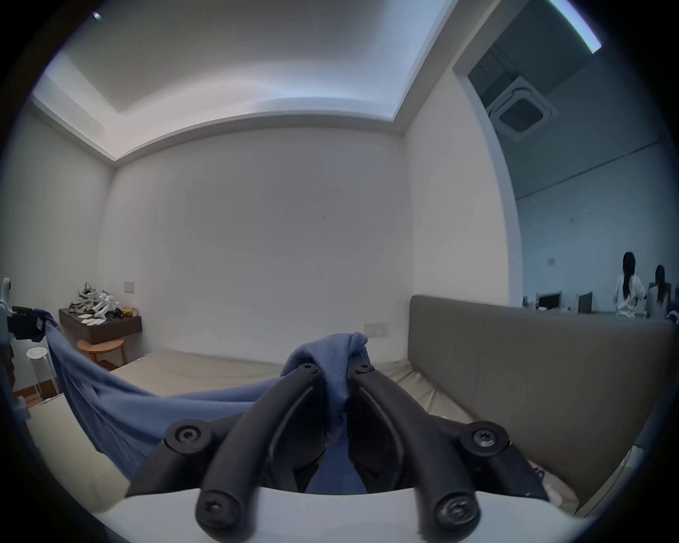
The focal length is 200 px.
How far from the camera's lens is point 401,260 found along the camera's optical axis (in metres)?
1.423

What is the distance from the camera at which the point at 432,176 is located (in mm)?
1116

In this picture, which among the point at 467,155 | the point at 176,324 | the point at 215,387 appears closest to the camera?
the point at 467,155

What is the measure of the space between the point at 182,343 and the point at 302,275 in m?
1.141

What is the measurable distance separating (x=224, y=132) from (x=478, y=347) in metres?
2.280

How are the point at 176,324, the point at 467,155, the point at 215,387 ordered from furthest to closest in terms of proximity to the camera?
the point at 176,324 → the point at 215,387 → the point at 467,155

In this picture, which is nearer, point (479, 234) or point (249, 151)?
point (479, 234)

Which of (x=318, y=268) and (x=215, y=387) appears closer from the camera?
(x=215, y=387)

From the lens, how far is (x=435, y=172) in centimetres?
107.5

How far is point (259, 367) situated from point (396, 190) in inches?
64.41

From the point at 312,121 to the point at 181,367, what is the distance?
6.783ft

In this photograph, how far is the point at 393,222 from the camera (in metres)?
1.428

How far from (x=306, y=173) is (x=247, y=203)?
49.0 centimetres

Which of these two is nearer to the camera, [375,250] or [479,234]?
[479,234]

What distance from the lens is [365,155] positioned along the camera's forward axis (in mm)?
1427

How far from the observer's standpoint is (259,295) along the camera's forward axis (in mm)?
1301

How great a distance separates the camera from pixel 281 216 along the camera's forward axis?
4.394 feet

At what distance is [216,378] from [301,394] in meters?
1.274

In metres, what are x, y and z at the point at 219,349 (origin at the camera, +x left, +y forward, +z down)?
(0.889, 1.244, 0.578)

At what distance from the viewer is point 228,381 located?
94.6 cm

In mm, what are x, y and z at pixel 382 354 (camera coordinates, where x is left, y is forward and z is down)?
(-319, 1377, 608)

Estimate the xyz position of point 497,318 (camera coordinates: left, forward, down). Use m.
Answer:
(-0.587, 0.581, 0.173)

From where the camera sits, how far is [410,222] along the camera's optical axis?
4.741 feet
